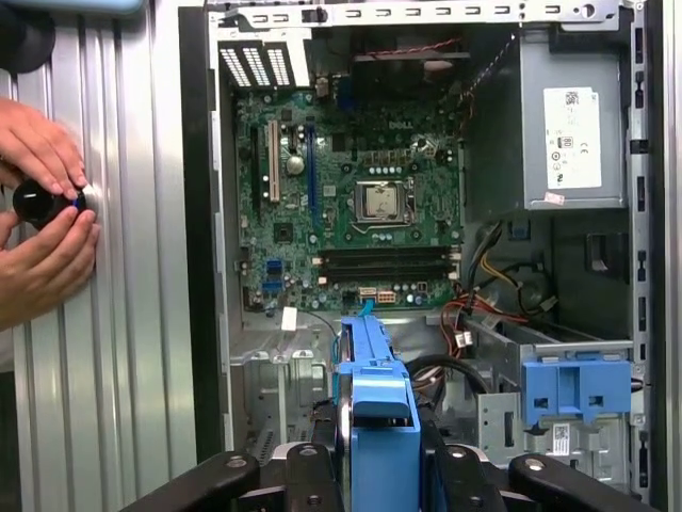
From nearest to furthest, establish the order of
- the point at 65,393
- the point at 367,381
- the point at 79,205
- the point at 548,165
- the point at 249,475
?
the point at 249,475
the point at 367,381
the point at 548,165
the point at 79,205
the point at 65,393

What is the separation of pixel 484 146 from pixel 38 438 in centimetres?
58.4

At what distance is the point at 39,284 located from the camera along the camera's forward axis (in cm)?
43.4

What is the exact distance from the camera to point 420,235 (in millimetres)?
463

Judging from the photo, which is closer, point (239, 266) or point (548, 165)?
point (548, 165)

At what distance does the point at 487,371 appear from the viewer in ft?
1.285

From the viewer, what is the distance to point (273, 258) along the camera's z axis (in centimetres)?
46.1

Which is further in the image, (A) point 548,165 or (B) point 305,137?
(B) point 305,137

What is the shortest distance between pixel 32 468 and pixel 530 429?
53.6 centimetres

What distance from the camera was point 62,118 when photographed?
0.473m

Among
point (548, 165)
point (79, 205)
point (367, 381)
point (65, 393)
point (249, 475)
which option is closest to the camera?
point (249, 475)

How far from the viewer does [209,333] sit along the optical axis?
30.9 centimetres

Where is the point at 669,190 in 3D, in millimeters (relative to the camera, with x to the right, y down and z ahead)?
(246, -53, 312)

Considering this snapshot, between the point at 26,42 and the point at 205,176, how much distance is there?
0.342 metres

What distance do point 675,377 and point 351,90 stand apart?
35.7cm

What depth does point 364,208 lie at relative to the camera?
1.503ft

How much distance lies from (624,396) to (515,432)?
0.285ft

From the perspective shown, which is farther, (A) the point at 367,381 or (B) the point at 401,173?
(B) the point at 401,173

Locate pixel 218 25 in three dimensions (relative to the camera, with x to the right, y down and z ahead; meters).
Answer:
(-0.093, -0.181, 0.321)

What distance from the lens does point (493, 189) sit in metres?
0.389

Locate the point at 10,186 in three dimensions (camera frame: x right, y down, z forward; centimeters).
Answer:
(-35.0, -7.9, 44.1)

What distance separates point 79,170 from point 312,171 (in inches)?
10.11

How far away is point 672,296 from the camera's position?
0.314m
